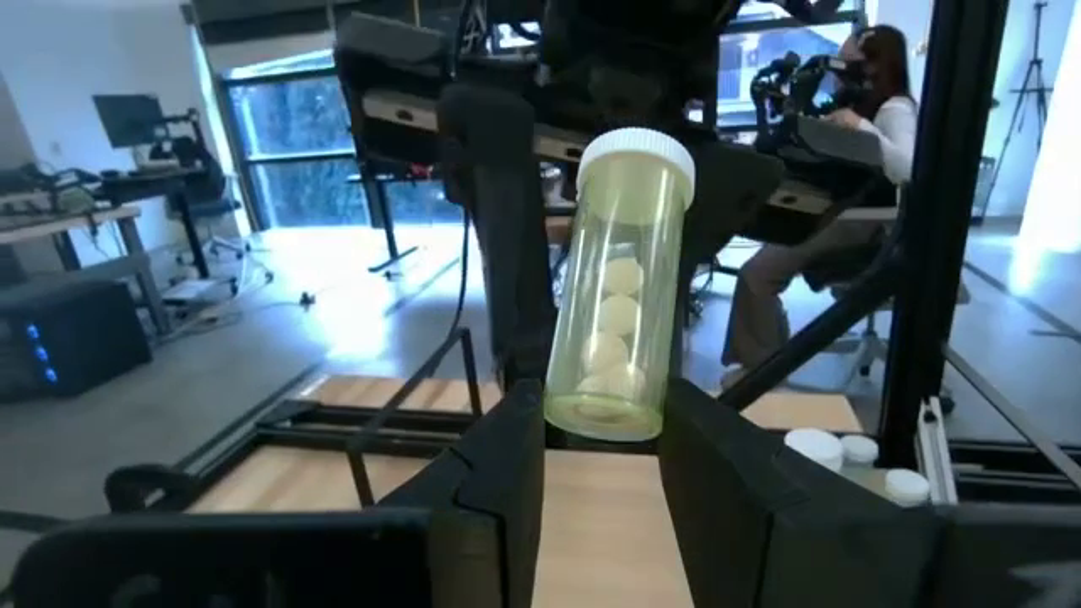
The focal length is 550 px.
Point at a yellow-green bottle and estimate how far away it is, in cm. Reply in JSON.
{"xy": [635, 169], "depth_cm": 11.6}
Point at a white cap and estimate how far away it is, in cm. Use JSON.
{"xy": [813, 438], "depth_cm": 40.5}
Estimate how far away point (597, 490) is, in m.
0.49
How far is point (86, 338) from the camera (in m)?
2.77
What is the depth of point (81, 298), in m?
2.74
